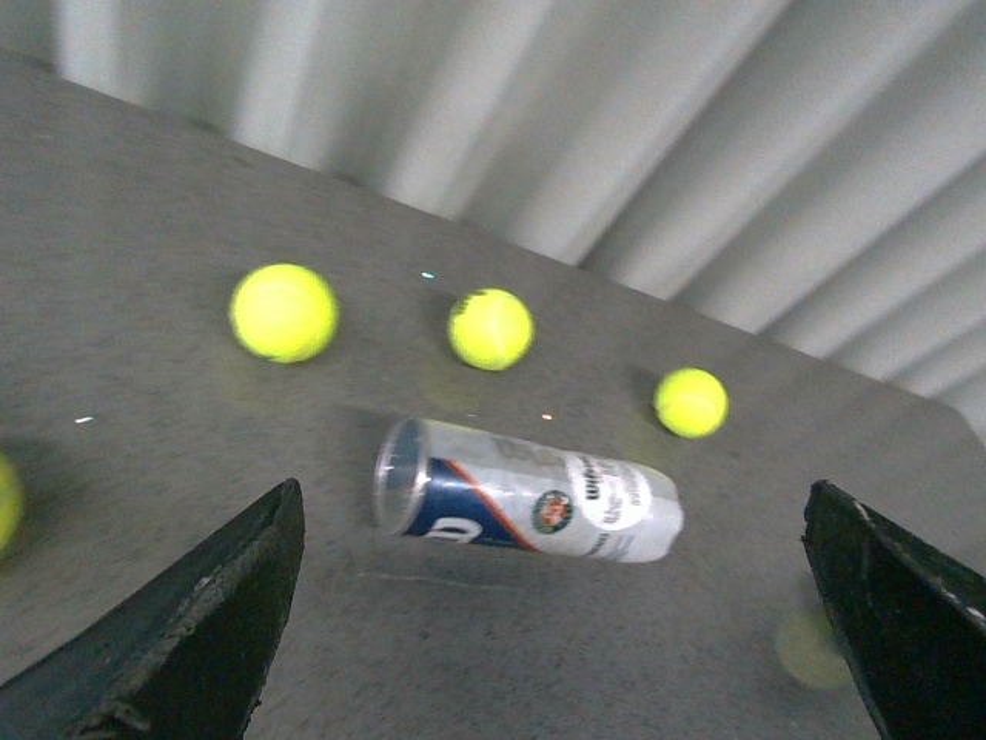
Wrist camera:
Would pulling the ball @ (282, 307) to the right bring it closer to the centre of the photo?
Yes.
Pulling the ball toward the side edge of the photo it's closest to: left or right?
Left.
